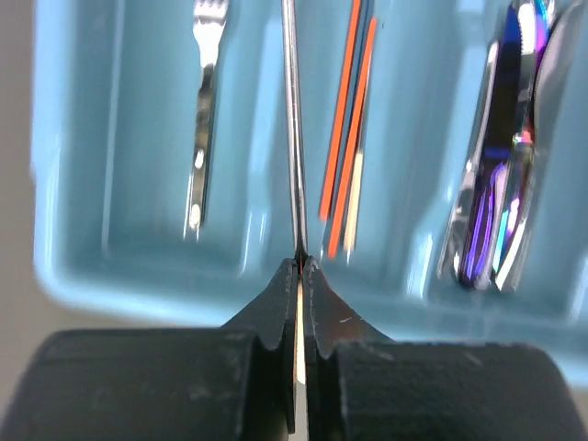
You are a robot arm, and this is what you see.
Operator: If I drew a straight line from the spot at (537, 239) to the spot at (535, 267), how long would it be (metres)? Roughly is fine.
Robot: It's about 0.02 metres.
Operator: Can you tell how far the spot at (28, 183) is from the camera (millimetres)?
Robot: That's 317 millimetres.
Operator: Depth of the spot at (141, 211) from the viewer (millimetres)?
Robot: Approximately 290 millimetres.
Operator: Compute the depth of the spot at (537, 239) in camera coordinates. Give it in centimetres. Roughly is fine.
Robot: I'd estimate 29 centimetres.
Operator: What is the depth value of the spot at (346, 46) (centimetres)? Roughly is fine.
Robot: About 28 centimetres.
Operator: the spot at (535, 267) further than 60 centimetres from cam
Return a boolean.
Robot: False
